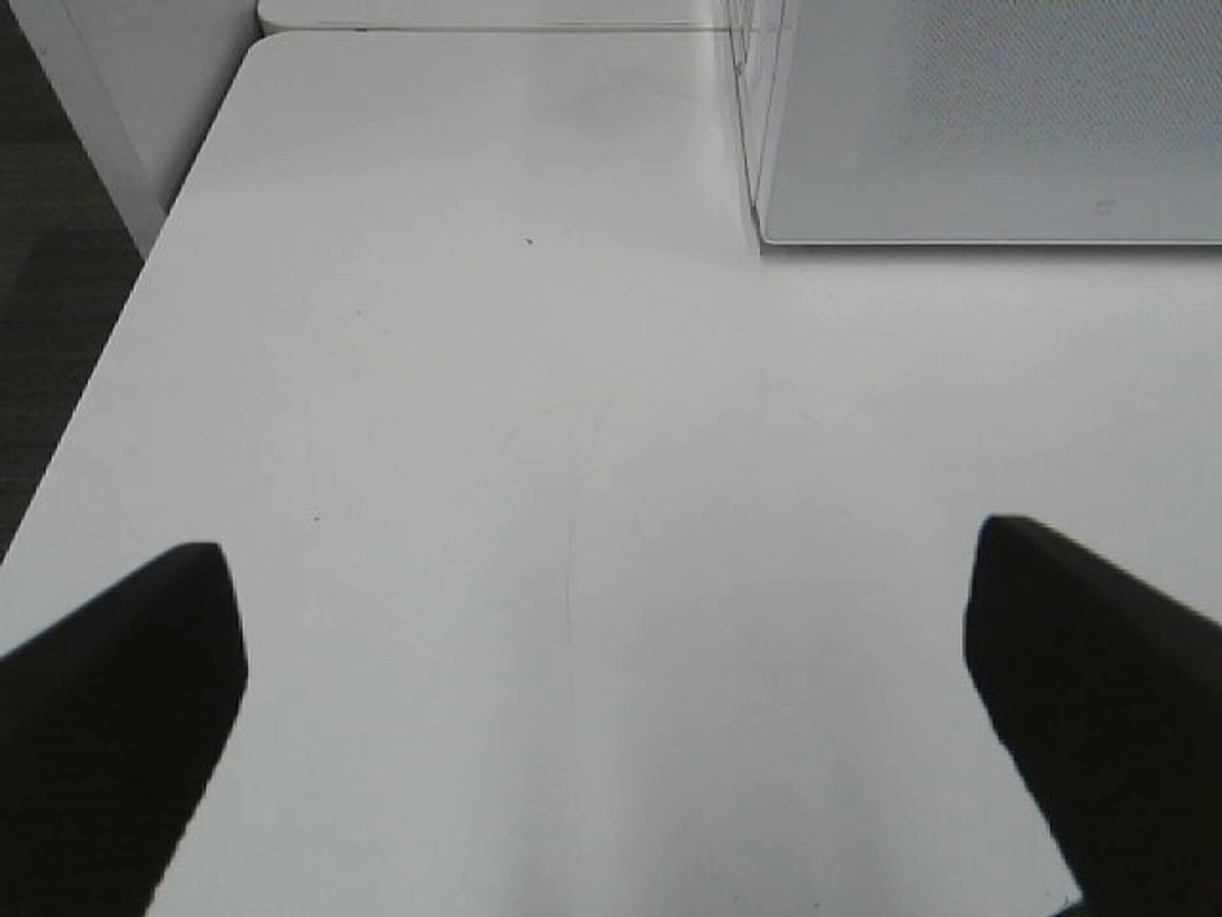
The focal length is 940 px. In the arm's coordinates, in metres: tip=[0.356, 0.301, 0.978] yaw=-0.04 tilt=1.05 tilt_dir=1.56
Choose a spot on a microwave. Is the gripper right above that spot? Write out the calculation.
Microwave: at (974, 115)
Where the gripper would land: below the image
Error right in the image ≈ 0.171 m
Error up in the image ≈ 0.348 m
Image right, in the arm's axes = (cos(yaw), sin(yaw)) = (cos(-0.04), sin(-0.04)) = (0.999, -0.040)
Image up, in the arm's axes = (-sin(yaw), cos(yaw)) = (0.040, 0.999)
Move = error right × image right + error up × image up = 0.171 × (0.999, -0.040) + 0.348 × (0.040, 0.999) = (0.185, 0.341) m
Goal = tip + move = (0.356, 0.301) + (0.185, 0.341) = (0.541, 0.642) m
Length of the move = √(0.185² + 0.341²) = 0.388 m
Lined up (within 0.02 m)? 0.388 ≥ 0.02, so no
